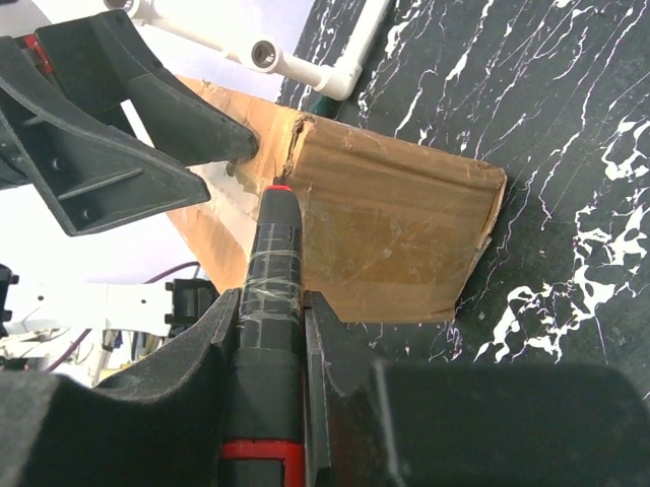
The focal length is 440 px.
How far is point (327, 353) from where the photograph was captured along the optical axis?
0.089m

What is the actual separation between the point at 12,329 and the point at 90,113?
15.18 inches

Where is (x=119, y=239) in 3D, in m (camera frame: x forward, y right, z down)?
(0.833, -0.403, -0.007)

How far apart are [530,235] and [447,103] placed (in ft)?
0.542

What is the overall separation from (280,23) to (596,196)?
0.621 m

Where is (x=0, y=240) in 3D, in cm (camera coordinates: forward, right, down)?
(73.5, -57.4, -0.5)

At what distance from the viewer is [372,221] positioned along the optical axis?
0.936 feet

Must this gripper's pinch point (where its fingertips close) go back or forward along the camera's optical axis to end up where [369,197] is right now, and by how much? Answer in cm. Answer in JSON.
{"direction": "forward", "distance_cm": 12.7}

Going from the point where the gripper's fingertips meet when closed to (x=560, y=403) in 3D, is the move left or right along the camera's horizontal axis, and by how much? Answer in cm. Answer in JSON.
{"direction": "right", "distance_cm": 3.5}

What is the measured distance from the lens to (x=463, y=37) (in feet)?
1.434

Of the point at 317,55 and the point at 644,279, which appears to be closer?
the point at 644,279

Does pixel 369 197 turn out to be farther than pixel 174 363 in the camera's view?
Yes

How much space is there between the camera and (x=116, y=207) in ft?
0.756

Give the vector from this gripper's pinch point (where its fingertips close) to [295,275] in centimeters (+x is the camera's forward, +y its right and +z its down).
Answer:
(-1.8, 0.9, -1.0)

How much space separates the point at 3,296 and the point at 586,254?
1.921 feet

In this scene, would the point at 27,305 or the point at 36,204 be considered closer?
the point at 27,305

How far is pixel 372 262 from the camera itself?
11.78 inches

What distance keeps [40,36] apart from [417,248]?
0.261 metres

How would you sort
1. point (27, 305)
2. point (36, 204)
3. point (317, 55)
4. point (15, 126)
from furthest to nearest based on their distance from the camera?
point (36, 204), point (317, 55), point (27, 305), point (15, 126)

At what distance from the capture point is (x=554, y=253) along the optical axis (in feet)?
1.082

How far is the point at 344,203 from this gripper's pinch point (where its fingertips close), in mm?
130

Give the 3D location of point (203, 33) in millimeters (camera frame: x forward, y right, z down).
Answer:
(453, -128, -219)

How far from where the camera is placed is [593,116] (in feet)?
1.062

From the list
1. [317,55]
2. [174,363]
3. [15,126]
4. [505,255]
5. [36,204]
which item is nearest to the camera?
[174,363]

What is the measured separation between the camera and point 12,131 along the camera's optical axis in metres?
0.199

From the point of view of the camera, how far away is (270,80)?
0.798m

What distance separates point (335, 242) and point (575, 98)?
0.217 metres
